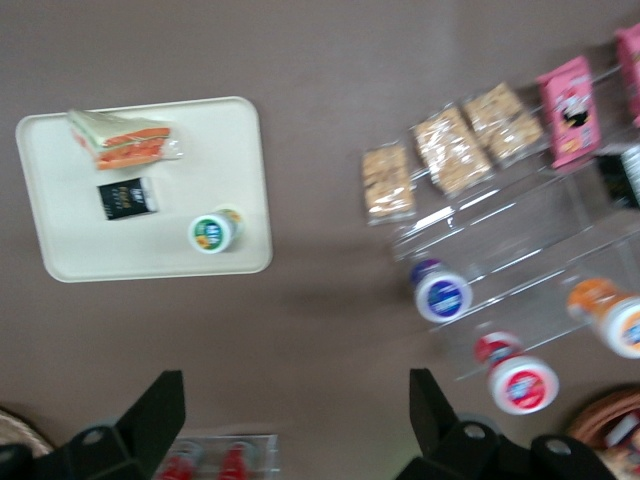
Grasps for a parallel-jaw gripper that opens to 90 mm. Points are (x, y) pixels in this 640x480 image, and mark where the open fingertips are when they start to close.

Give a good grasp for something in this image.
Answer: [[107, 178], [127, 223]]

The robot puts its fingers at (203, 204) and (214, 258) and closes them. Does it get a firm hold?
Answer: Yes

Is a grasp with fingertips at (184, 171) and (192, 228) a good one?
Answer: No

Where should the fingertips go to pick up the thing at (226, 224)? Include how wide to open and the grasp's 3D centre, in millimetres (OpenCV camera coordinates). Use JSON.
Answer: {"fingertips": [[204, 207], [229, 253]], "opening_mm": 74, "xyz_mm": [-153, -14, 548]}

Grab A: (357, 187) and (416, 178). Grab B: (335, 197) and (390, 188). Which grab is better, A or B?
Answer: A

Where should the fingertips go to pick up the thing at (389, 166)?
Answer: [[358, 187], [416, 178]]

